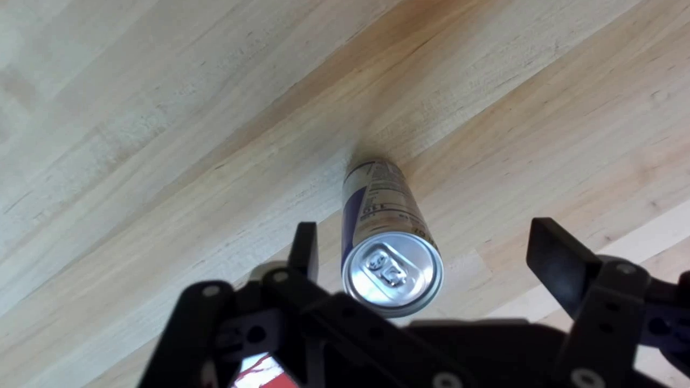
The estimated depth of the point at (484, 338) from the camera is 9.3 cm.
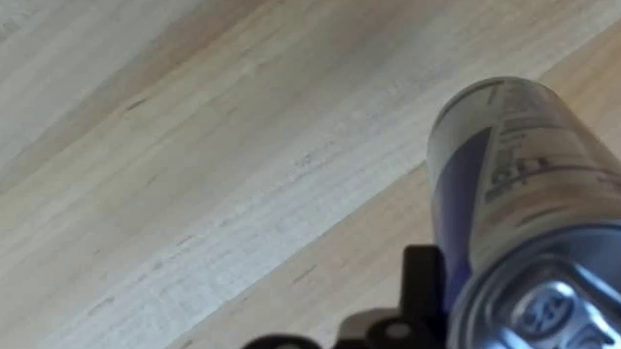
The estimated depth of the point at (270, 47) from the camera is 28.6 cm.
